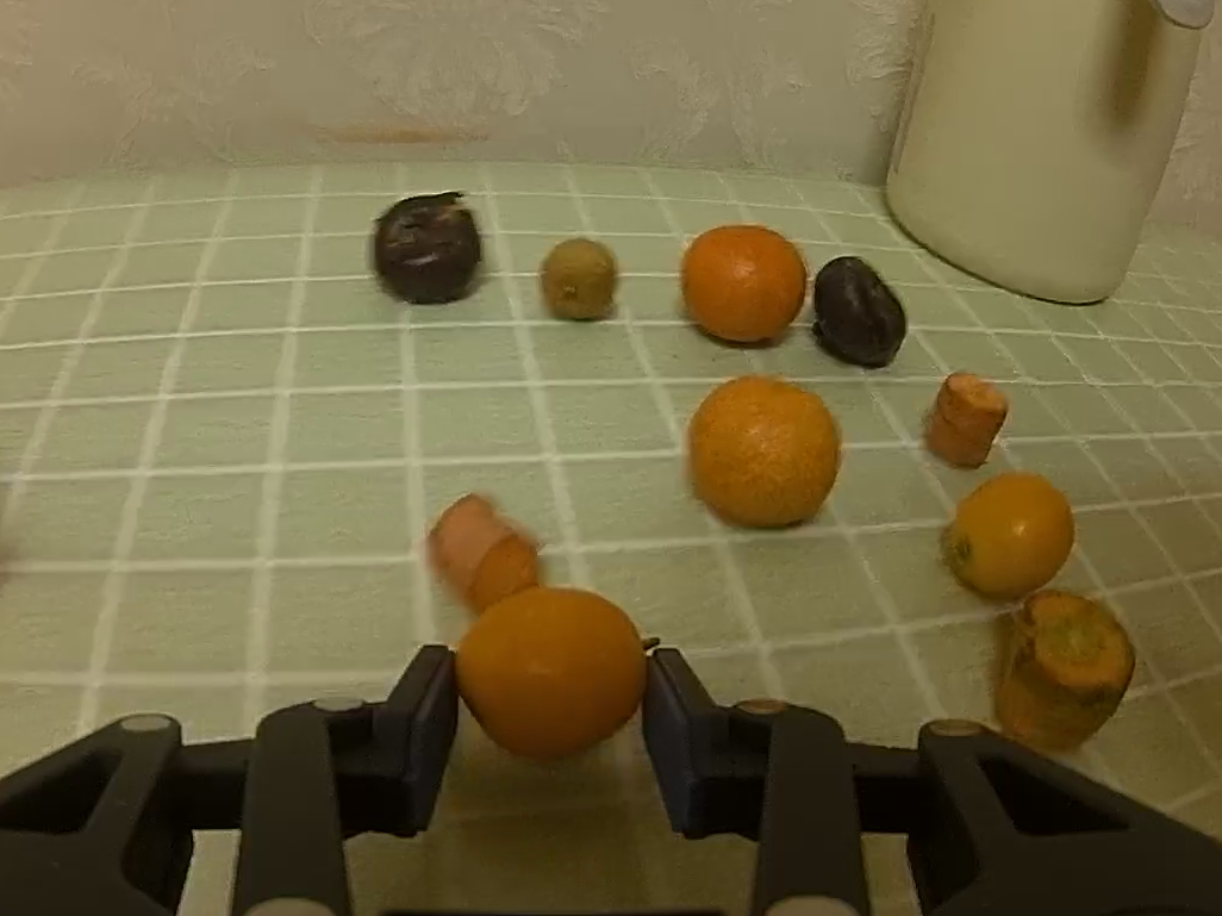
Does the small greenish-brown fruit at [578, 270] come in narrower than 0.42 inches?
No
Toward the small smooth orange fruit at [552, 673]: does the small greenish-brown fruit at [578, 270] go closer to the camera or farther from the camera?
Closer
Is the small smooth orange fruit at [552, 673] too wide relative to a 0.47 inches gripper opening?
Yes
